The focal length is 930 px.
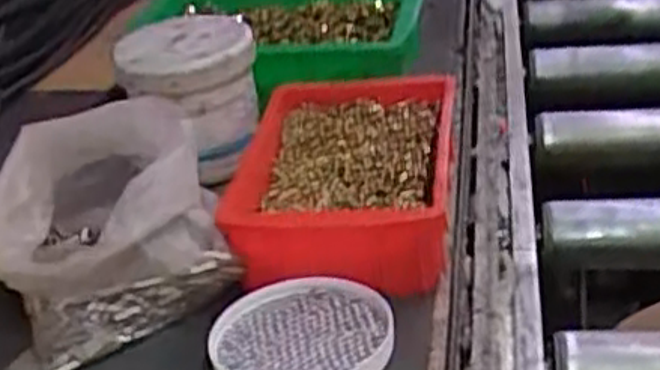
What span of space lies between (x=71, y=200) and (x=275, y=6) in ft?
0.92

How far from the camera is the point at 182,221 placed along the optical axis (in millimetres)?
526

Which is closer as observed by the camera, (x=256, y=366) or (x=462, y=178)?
(x=256, y=366)

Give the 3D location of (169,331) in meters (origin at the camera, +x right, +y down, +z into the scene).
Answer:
(-0.093, 0.085, 0.544)

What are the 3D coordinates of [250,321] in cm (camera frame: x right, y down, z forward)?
(-4.5, 7.7, 53.1)

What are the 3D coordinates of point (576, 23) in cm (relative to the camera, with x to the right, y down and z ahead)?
(25.0, -16.4, 94.3)

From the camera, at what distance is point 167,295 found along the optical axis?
53.2 cm

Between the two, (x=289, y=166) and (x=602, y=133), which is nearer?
(x=289, y=166)

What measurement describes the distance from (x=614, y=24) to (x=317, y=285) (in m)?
0.54

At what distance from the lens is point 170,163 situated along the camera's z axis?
542 mm

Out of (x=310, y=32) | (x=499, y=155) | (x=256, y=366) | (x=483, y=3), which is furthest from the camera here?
(x=483, y=3)

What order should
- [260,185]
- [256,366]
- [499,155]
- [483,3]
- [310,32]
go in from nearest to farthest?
[256,366], [260,185], [499,155], [310,32], [483,3]

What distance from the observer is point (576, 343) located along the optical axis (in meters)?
0.53

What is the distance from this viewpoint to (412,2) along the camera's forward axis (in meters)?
0.75

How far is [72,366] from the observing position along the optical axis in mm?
520

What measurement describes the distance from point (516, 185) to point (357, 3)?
23.6 cm

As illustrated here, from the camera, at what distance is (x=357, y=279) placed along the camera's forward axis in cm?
53.1

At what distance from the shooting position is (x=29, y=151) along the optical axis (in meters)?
0.59

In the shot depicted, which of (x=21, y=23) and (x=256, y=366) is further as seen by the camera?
(x=21, y=23)

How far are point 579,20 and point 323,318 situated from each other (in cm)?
54.1

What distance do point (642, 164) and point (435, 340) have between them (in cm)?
33.4

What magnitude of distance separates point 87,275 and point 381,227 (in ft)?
0.54

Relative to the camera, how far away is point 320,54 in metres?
0.68
